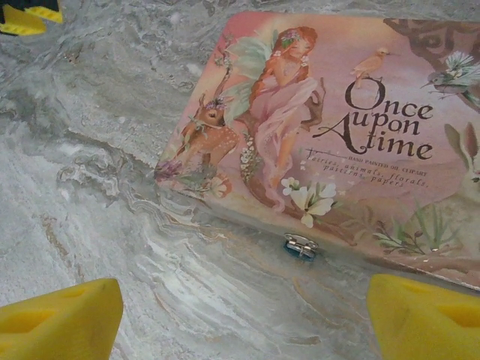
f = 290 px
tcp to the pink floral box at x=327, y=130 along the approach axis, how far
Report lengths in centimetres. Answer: 12.9
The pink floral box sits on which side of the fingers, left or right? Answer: right
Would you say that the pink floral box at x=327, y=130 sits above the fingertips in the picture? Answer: yes
